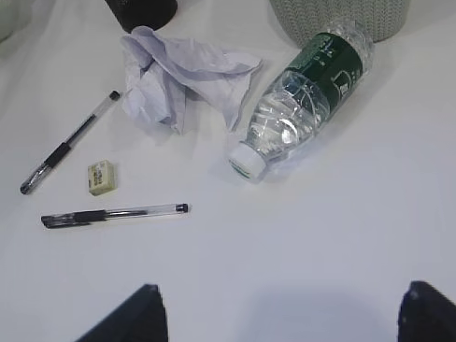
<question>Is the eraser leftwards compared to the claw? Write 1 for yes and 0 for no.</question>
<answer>1</answer>
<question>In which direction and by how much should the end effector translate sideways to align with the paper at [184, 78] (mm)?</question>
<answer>88 millimetres to the left to line up with the paper.</answer>
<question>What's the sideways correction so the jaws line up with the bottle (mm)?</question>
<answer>Something like 24 millimetres to the right.</answer>
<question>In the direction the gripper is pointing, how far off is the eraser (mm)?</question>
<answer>Still 334 millimetres.</answer>
